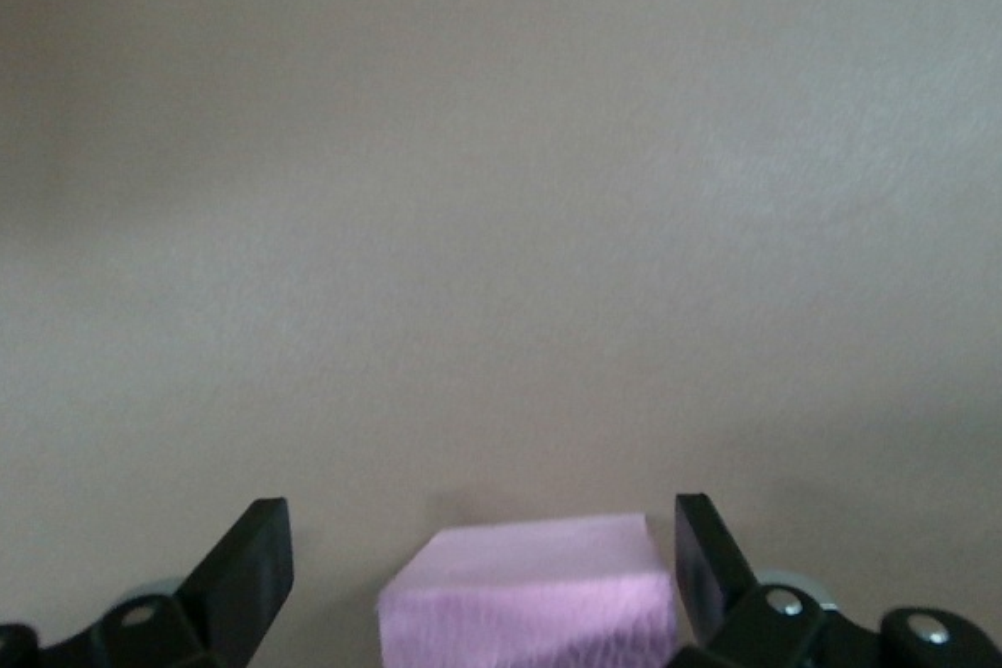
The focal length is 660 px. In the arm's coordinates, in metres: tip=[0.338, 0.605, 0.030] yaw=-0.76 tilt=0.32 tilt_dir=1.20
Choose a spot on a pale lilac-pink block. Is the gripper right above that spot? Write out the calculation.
Pale lilac-pink block: pixel (566, 592)
Going straight down, the gripper lands at: (506, 482)
Gap right in the image ≈ 0.022 m
Gap up in the image ≈ -0.012 m
Image right, in the arm's axes = (cos(yaw), sin(yaw)) = (cos(-0.76), sin(-0.76)) = (0.725, -0.689)
Image up, in the arm's axes = (-sin(yaw), cos(yaw)) = (0.689, 0.725)
Move = gap right * image right + gap up * image up = 0.022 * (0.725, -0.689) + (-0.012) * (0.689, 0.725) = (0.008, -0.024) m
Target = tip + move = (0.338, 0.605) + (0.008, -0.024) = (0.346, 0.581) m
Length of the move = sqrt(0.008^2 + (-0.024)^2) = 0.025 m
Lined up (within 0.02 m)? 0.025 >= 0.02, so no
